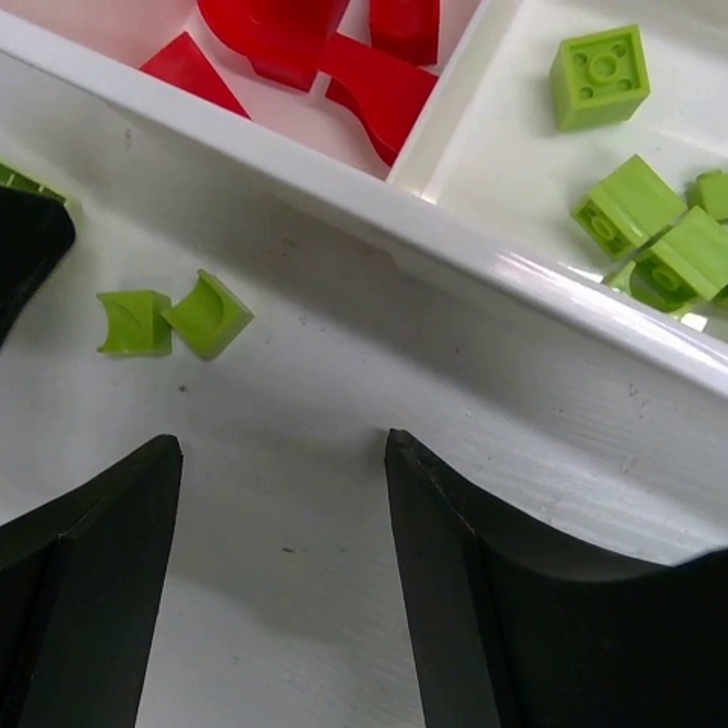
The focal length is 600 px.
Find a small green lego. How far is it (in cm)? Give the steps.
Pixel: (598, 75)
Edge pixels: (590, 36), (607, 124)
Apparent size = √((607 − 590)² + (124 − 36)²) = 90 px
Actual size ≈ 1.9 cm
Depth = focal length × actual size / apparent size = 600 × 1.9 / 90 = 12.7 cm
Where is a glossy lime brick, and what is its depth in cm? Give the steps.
Pixel: (631, 205)
Edge pixels: (603, 180), (654, 237)
Apparent size = √((654 − 603)² + (237 − 180)²) = 76 px
Actual size ≈ 1.6 cm
Depth = focal length × actual size / apparent size = 600 × 1.6 / 76 = 12.6 cm
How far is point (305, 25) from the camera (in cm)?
14.8
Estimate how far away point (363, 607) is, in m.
0.154
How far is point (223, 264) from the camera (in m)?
0.164
